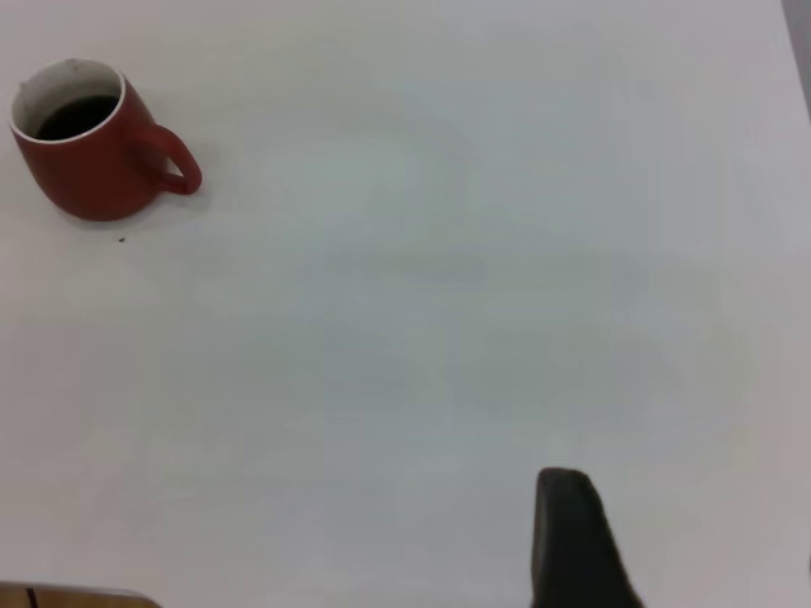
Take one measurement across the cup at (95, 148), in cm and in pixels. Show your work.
Physical size: about 9.7 cm
Edge pixels: (45, 193), (145, 105)
Size in the image = sqrt((145 - 45)^2 + (193 - 105)^2) = 133 px
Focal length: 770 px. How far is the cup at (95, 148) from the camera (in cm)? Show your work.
Depth = focal length * physical size / size in the image = 770 * 9.7 / 133 = 56.2 cm
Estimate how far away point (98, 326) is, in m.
0.536
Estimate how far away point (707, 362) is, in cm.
51.9
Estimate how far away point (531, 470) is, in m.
0.483
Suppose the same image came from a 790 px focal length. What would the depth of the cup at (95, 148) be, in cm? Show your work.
Depth = focal length * physical size / size in the image = 790 * 9.7 / 133 = 57.6 cm
